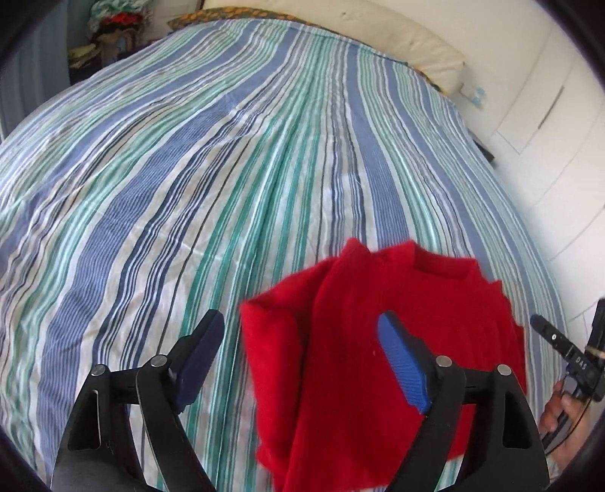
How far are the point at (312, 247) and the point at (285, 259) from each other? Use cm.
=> About 3.4 cm apart.
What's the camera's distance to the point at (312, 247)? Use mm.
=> It's 239 mm away.
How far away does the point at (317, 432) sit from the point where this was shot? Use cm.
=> 13.4 cm from the camera.
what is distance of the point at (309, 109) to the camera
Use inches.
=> Maybe 18.9 in.
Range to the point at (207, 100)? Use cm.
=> 38.7 cm.
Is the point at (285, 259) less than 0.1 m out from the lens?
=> No
